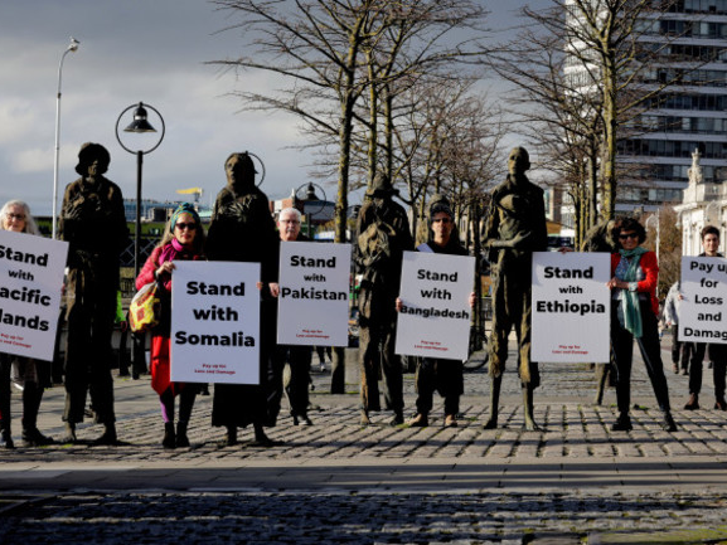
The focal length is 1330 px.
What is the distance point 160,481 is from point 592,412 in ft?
23.9

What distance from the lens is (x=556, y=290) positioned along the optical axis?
468 inches

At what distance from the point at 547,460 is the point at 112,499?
337 cm

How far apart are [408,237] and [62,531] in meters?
6.66

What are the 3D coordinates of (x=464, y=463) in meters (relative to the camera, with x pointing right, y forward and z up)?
(0.70, 9.20, -1.33)

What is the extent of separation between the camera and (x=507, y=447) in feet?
34.4

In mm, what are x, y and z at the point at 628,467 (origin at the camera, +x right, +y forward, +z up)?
(1811, 9058, -1337)

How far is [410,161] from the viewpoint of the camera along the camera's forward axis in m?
26.7

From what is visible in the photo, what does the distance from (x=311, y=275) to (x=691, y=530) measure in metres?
6.55

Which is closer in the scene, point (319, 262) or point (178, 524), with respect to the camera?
point (178, 524)

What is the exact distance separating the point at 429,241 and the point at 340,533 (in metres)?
6.76

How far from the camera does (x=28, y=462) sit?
948 centimetres

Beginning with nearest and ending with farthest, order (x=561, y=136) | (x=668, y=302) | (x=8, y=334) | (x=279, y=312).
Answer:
1. (x=8, y=334)
2. (x=279, y=312)
3. (x=668, y=302)
4. (x=561, y=136)

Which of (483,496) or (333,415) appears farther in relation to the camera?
(333,415)

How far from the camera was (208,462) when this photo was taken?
31.0 feet

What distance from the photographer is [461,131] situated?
3301 centimetres

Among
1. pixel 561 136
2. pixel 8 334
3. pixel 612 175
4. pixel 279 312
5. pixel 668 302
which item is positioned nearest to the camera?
pixel 8 334

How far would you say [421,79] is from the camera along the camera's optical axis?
828 inches

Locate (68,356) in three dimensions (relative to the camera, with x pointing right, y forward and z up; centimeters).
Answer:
(-237, 1069, -68)

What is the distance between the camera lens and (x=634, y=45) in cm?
2191

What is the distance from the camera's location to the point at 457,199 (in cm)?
3583

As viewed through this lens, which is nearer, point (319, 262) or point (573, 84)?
point (319, 262)

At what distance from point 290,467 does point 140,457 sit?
1385 mm
